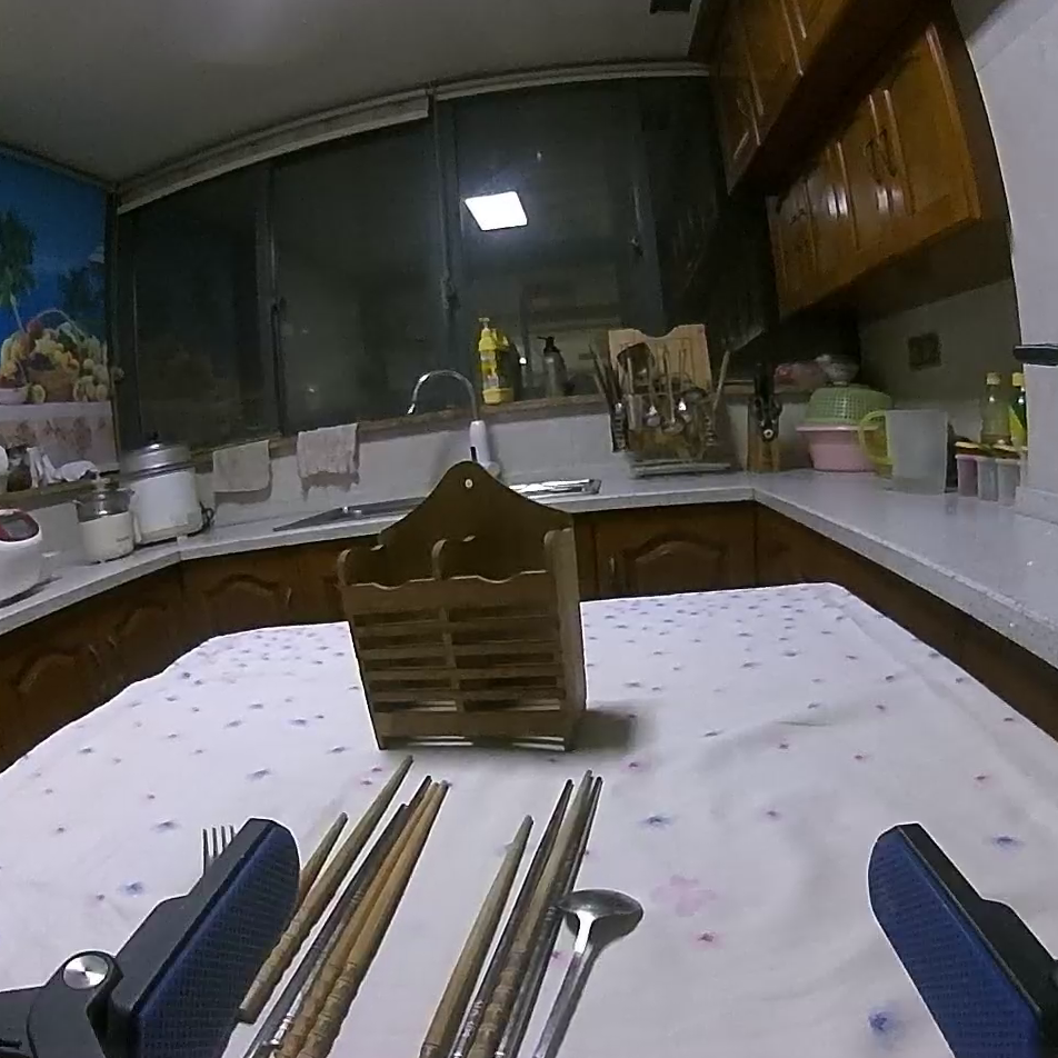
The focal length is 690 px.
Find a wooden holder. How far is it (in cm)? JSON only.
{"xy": [467, 632], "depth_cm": 42.9}
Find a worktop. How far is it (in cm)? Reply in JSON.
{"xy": [789, 755], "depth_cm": 39.2}
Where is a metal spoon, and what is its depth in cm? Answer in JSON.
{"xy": [545, 1044], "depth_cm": 20.6}
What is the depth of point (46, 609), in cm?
104.7
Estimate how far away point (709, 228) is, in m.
1.939
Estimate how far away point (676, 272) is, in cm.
197.9
